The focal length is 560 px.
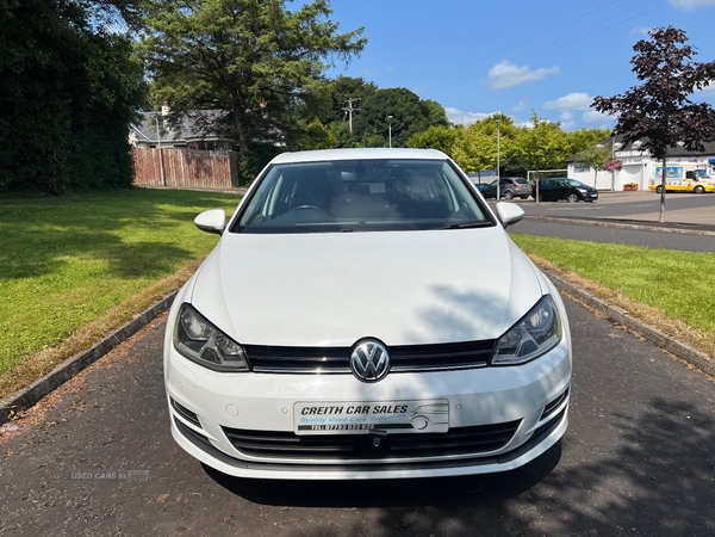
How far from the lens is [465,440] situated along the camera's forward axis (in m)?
2.29

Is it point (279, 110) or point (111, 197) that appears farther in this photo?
point (279, 110)

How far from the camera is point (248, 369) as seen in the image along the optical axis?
7.54ft

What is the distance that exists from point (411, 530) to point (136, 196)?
1929 cm

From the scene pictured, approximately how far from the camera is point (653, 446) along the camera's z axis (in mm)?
3025

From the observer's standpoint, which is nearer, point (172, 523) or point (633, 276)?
point (172, 523)

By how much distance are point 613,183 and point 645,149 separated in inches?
1528

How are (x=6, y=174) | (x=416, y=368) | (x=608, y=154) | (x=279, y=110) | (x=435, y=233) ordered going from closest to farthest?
(x=416, y=368) < (x=435, y=233) < (x=6, y=174) < (x=279, y=110) < (x=608, y=154)

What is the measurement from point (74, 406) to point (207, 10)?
2971 cm

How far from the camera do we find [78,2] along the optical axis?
1739 centimetres

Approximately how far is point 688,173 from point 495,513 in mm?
52201

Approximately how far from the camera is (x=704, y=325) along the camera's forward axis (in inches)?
189

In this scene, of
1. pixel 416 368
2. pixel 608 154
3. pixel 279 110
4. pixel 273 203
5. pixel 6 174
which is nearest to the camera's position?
pixel 416 368

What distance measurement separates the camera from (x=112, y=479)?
110 inches

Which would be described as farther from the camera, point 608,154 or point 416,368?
point 608,154

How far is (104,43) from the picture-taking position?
18062 mm

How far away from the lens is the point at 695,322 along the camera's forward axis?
16.0 ft

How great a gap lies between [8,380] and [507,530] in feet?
10.6

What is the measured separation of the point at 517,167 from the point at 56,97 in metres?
47.9

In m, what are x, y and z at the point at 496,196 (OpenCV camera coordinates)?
(9.63, -5.00, 38.88)

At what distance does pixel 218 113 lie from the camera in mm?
38188

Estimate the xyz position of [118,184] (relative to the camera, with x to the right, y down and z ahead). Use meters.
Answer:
(-9.56, -3.36, 22.44)

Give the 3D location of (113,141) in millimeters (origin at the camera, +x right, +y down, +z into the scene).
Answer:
(-9440, -4916, 21719)
